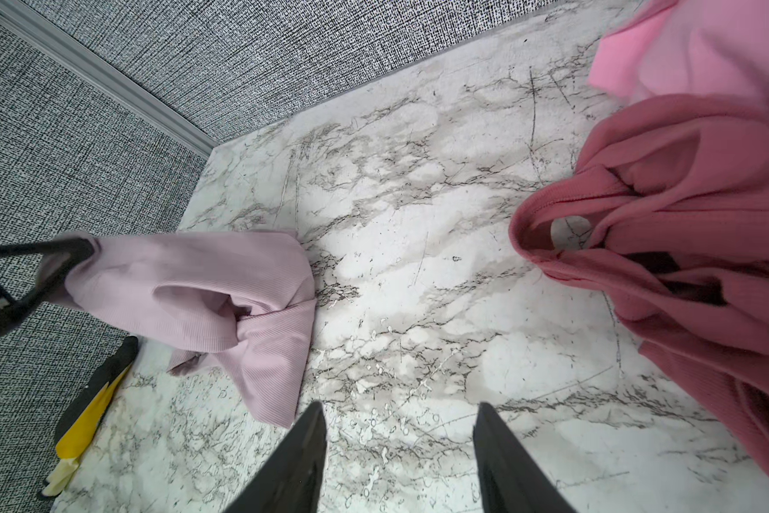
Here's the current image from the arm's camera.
How far to go forward till I'm level with the bright pink cloth at (750,51)? Answer in a sentence.
The approach depth from the fingertips to the bright pink cloth at (750,51) is about 104 mm.

Lateral offset direction of the bright pink cloth at (750,51) relative to the TCP: left or right? Answer in a sentence.
In the photo, the bright pink cloth at (750,51) is found to the right of the gripper.

gripper cam: up or down to line up with the bright pink cloth at (750,51)? Answer in a sentence.
Per the wrist feed, pointing the jaws at the bright pink cloth at (750,51) needs a move up.

